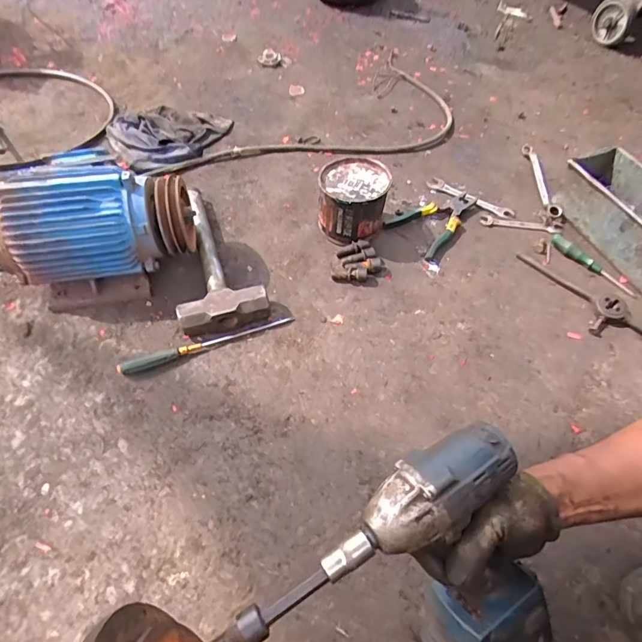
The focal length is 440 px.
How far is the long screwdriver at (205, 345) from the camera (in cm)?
66.1
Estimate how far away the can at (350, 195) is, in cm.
77.5
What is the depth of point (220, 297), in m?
0.724
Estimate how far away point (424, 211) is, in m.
0.805
